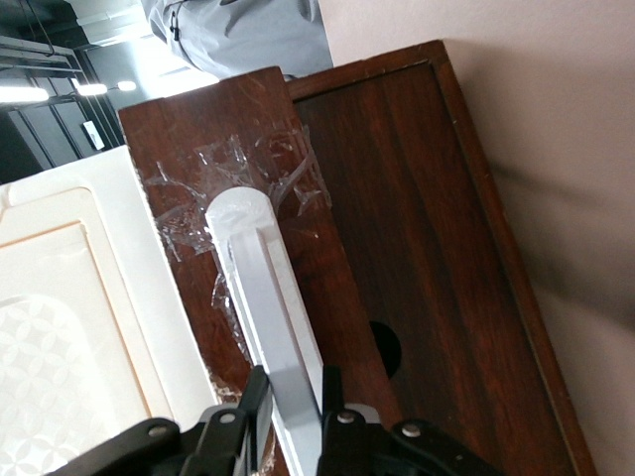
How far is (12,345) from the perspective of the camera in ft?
0.728

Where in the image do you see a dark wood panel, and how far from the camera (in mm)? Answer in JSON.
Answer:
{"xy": [426, 248], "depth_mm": 248}

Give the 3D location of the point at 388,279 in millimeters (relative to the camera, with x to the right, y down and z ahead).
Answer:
(43, 23, 245)

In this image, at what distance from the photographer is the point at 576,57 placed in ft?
0.532

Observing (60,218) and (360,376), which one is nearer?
(360,376)

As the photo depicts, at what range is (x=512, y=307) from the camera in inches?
10.00

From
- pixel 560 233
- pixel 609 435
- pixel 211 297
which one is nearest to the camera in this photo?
pixel 211 297

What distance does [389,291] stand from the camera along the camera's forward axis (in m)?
0.245

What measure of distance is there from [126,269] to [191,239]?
0.076m

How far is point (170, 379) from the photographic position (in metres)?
0.230

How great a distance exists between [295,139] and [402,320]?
0.439 feet

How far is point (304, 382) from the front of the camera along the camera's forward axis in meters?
0.148

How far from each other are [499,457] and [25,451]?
290 millimetres

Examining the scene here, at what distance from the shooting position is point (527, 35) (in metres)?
0.183

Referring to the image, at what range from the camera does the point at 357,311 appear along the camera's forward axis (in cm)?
18.8

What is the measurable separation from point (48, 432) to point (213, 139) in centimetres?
19.7

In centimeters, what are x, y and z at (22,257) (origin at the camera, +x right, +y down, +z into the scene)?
(-17.3, 0.8, 22.2)

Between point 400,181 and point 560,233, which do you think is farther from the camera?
point 400,181
